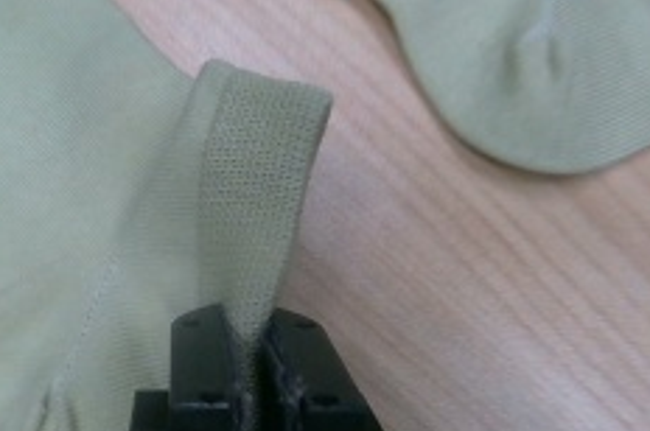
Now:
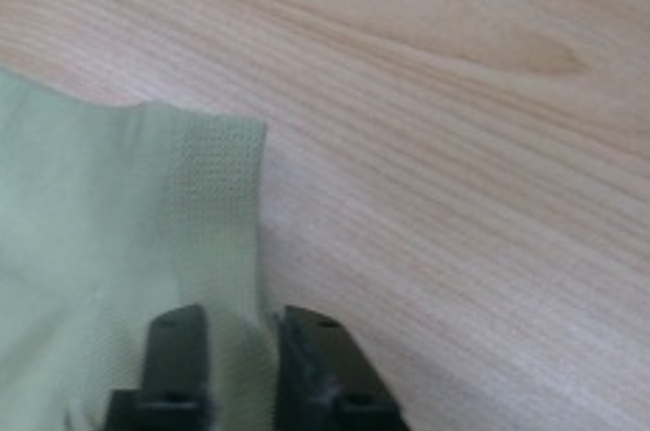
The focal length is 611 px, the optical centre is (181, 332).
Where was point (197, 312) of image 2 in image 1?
moved
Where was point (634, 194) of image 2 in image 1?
out of view
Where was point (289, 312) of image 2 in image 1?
moved
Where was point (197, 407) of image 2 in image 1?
on the gripper
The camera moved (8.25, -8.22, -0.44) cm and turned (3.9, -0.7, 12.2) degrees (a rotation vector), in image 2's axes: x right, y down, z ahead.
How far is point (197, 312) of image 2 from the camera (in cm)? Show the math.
Same point in image 1: it moved, so can't triangulate
Estimated depth ~ 10.1 cm
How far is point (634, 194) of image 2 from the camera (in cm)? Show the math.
Same point in image 1: out of view, so can't triangulate
Estimated depth ~ 13.8 cm
